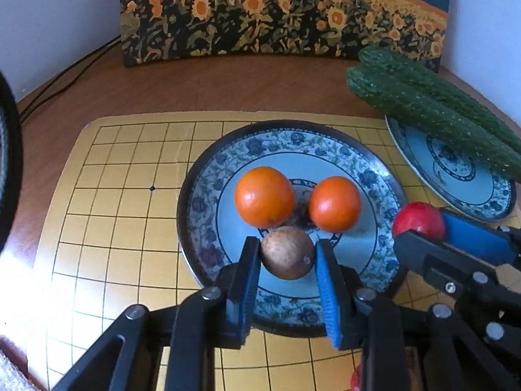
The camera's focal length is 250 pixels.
In the picture, would the red fruit seen at [420, 217] be moved right or left to get to the round brown fruit seen at [287, 249]? left
Does the width of the round brown fruit seen at [287, 249] fall short of 40 millimeters? yes
